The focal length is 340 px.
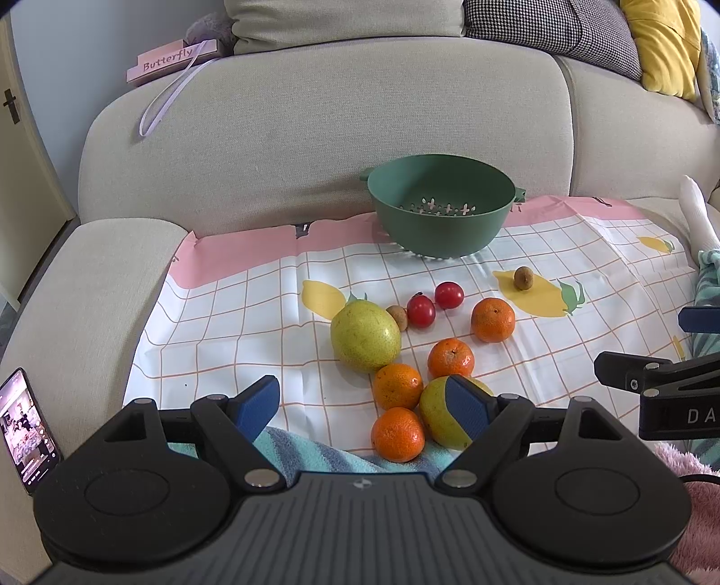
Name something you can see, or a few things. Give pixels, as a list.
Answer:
- lit phone screen (28,429)

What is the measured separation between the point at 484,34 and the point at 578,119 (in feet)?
0.816

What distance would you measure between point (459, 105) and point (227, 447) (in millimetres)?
572

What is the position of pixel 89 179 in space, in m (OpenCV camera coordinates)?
(-0.500, -0.221, 0.436)

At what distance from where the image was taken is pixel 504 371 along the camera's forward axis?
321 millimetres

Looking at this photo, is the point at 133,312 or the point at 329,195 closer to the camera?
the point at 133,312

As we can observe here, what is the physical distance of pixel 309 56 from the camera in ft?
1.407

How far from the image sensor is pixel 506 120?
0.491m

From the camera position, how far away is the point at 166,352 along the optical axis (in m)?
0.342

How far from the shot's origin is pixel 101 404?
10.61 inches

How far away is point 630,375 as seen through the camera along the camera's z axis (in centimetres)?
12.7

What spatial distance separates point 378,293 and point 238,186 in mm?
297

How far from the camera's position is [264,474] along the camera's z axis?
6.2 centimetres

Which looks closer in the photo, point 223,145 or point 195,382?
point 195,382

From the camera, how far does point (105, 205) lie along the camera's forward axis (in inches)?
18.31

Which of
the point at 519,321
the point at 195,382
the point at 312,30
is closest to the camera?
the point at 195,382

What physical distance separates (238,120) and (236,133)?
22mm

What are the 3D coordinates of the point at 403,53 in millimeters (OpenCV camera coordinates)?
(68, -400, 438)
